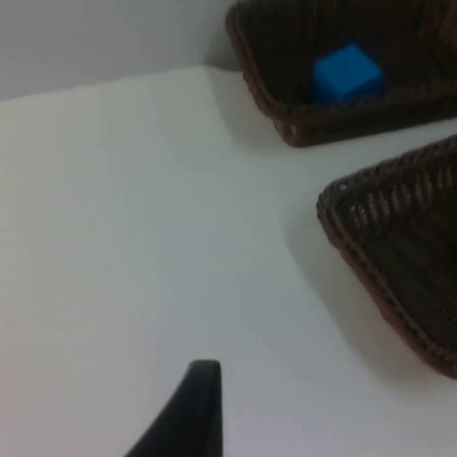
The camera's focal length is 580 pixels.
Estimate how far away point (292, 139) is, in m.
0.593
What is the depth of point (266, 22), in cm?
65.2
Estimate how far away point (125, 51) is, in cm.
65.5
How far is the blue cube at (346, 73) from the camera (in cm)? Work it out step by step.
True span ≈ 6.5 cm
Opposite edges: (313, 76), (381, 70)
Span in the image = √((381 - 313)² + (76 - 70)²) = 68 px
Depth = focal length × true span / span in the image = 580 × 6.5 / 68 = 55.4 cm
